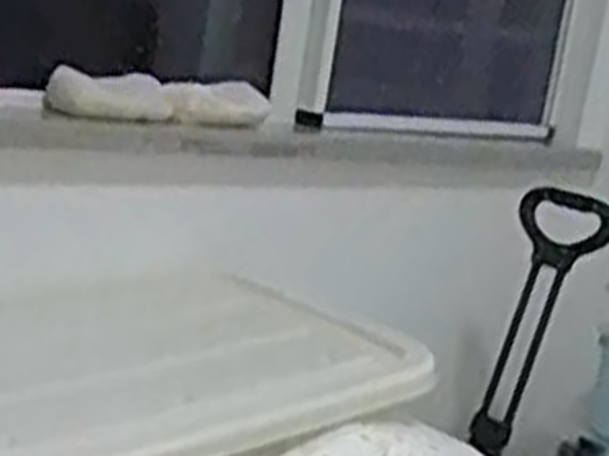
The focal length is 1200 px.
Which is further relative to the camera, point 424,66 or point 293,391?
point 424,66

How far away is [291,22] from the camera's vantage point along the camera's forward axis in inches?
71.96

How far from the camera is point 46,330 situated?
1.337m

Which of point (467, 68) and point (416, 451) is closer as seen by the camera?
point (416, 451)

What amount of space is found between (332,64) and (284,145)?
0.212 meters

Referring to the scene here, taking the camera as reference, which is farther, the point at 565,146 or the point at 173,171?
the point at 565,146

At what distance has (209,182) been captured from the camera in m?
1.635

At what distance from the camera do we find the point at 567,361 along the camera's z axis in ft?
6.154

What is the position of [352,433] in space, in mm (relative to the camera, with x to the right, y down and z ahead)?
(49, 212, 1239)

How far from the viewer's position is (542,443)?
6.149 ft

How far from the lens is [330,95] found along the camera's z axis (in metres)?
1.863

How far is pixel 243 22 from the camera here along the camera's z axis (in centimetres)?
226.2

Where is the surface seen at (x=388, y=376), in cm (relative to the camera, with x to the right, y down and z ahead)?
(9.2, 16.4, 133.4)

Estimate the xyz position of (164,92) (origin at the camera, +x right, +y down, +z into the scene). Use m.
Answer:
(-0.187, -0.182, 1.604)

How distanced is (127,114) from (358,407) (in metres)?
0.523

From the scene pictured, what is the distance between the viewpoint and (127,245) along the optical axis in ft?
5.151

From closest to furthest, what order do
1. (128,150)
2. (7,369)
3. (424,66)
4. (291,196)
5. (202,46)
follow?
(7,369)
(128,150)
(291,196)
(424,66)
(202,46)

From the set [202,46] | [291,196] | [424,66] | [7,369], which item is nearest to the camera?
[7,369]

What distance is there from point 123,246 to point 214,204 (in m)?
0.152

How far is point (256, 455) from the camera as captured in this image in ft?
3.880

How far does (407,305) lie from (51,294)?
69.1 cm

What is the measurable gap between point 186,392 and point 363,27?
819mm

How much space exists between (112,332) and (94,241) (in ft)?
0.610
